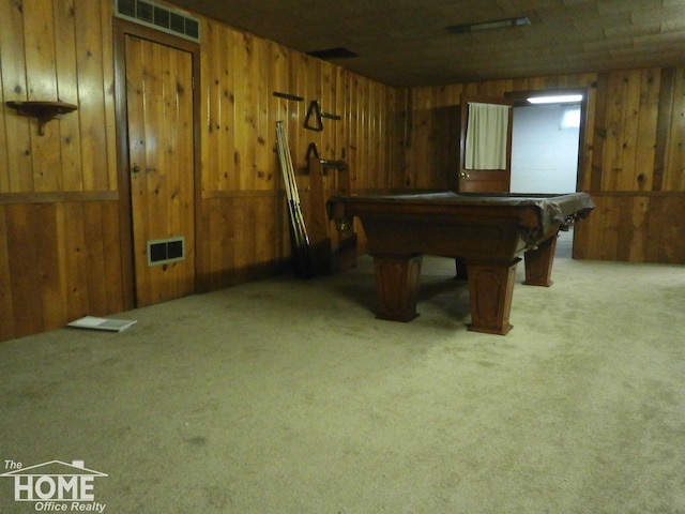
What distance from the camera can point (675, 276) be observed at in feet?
17.1

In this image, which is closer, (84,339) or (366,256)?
(84,339)

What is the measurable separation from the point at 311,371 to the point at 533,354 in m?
1.22

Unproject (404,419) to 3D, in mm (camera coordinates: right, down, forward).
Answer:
(244, 643, 2074)

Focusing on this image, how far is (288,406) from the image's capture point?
7.14 feet

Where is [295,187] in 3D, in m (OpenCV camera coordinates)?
(-0.47, -0.69, 5.24)

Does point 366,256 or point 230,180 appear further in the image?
point 366,256

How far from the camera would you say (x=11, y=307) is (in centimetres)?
305

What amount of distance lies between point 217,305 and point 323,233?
170 centimetres

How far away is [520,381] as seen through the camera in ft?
8.11

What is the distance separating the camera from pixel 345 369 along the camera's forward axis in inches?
103

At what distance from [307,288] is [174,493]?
307cm

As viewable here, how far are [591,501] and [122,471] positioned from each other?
1.45m

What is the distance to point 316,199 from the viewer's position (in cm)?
543

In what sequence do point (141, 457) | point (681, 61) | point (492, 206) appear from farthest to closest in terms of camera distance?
point (681, 61), point (492, 206), point (141, 457)

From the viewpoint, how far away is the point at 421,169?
7473 millimetres

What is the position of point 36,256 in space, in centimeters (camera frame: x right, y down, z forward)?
(-185, 0, 317)

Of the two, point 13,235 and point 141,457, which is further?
point 13,235

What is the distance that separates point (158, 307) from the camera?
12.7 feet

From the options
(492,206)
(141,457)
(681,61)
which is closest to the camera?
(141,457)

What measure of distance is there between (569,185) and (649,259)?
14.6ft

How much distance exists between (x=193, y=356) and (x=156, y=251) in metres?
1.42

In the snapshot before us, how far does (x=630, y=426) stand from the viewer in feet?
6.59
